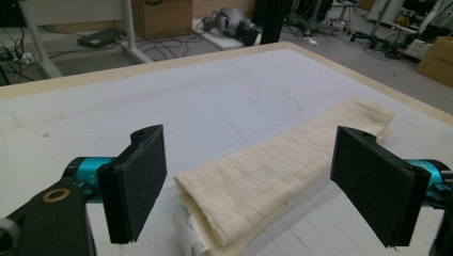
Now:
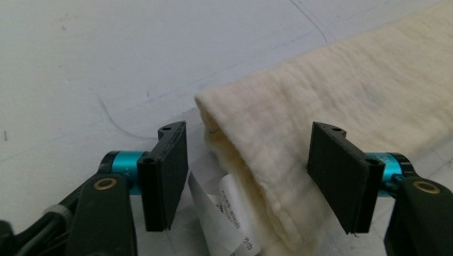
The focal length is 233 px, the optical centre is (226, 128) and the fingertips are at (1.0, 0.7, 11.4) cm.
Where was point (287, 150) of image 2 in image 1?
[221, 198]
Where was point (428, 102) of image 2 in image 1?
[293, 171]
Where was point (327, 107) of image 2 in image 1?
[243, 176]
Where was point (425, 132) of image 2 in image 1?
[292, 185]
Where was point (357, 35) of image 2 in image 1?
[260, 141]
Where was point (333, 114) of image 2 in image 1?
[247, 179]
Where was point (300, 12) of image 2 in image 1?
[233, 129]
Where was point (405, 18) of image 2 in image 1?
[287, 131]
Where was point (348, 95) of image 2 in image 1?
[255, 170]
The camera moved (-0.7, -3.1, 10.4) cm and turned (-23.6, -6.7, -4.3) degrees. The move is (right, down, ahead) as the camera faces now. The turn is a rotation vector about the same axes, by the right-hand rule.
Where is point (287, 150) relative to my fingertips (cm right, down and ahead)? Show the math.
In image 1: (221, 198)
Lens distortion: small
Corrected for the turn = (221, 198) rotated by (23.6, 6.7, 4.3) degrees = (247, 100)
Shift in y = 100 - 150 = -50 px
Pixels from centre = 100 - 128 = -28 px
Depth = (focal length * move down - pixels from centre * move ahead) / shift = (233 * (-3.1) - (-28) * 10.4) / (-50) = (-722.3 - (-291.2)) / (-50) = -431.1 / (-50) = 8.6 cm
Right of the camera = (x - centre x) * depth / focal length = (287 - 226) * 8.6 / 233 = 2.3 cm
Down from the camera = (y - centre y) * depth / focal length = (150 - 128) * 8.6 / 233 = 0.8 cm
From the fingertips = (right, down, depth) - fingertips = (2.3, 0.8, 8.6) - (1.0, 0.7, 11.4) = (1.3, 0.1, -2.8) cm
If I closed now, would that point be between the fingertips? maybe
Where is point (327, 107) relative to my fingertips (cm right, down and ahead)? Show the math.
In image 1: (243, 176)
Lens distortion: small
Corrected for the turn = (243, 176) rotated by (23.6, 6.7, 4.3) degrees = (271, 81)
Shift in x = 271 - 327 = -56 px
Pixels from centre = 271 - 226 = 45 px
Depth = (focal length * move right - pixels from centre * move ahead) / shift = (233 * (-0.7) - 45 * 10.4) / (-56) = (-163.1 - 468) / (-56) = -631.1 / (-56) = 11.3 cm
Right of the camera = (x - centre x) * depth / focal length = (327 - 226) * 11.3 / 233 = 4.9 cm
Down from the camera = (y - centre y) * depth / focal length = (107 - 128) * 11.3 / 233 = -1.0 cm
From the fingertips = (right, down, depth) - fingertips = (4.9, -1.0, 11.3) - (1.0, 0.7, 11.4) = (3.9, -1.7, -0.1) cm
If I closed now, would that point be between the fingertips? maybe
